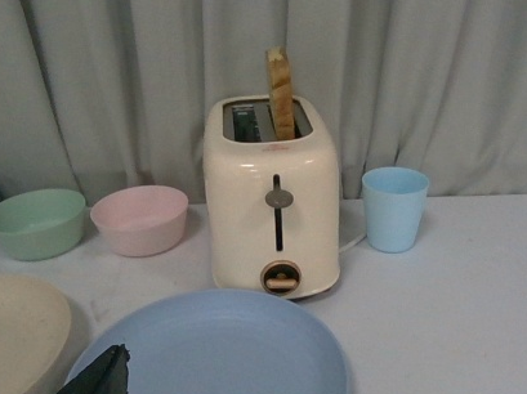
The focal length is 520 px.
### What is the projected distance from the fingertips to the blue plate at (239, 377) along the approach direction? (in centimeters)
Something like 24.3 cm.

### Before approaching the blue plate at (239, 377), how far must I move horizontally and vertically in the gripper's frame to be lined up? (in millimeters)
It's 40 mm to the left and 258 mm down in the gripper's frame.

